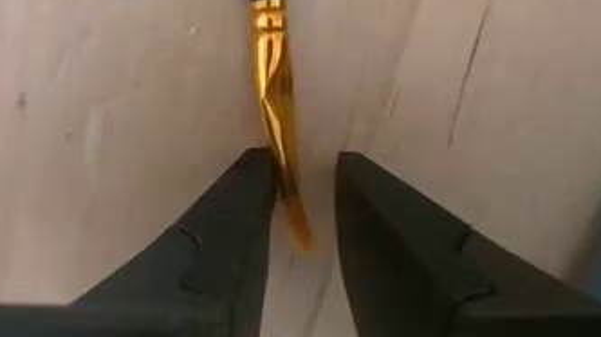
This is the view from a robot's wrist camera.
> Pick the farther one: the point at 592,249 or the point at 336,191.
the point at 592,249
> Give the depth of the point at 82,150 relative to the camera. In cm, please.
about 9.8 cm
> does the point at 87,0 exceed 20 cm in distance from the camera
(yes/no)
no
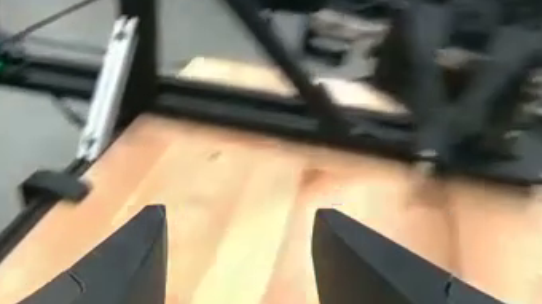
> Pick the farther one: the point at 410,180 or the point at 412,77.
the point at 410,180
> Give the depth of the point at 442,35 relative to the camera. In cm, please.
about 29.7 cm
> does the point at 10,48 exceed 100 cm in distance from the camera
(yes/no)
no
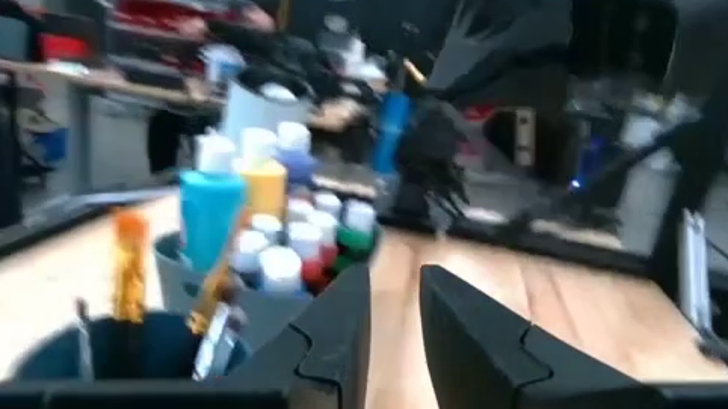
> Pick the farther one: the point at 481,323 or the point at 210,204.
the point at 210,204
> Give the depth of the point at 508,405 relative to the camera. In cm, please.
about 6.1 cm
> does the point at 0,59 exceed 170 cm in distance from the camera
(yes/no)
yes
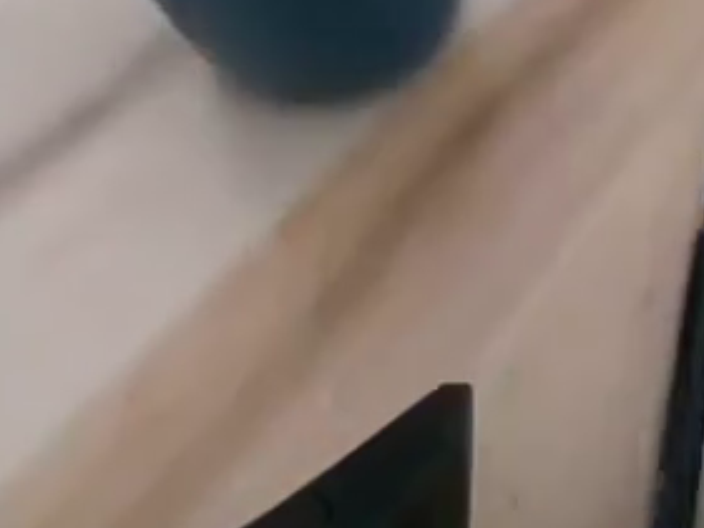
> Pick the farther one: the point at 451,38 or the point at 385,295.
the point at 451,38
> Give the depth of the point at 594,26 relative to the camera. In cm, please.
about 16.7 cm
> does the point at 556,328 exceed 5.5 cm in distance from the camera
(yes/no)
yes
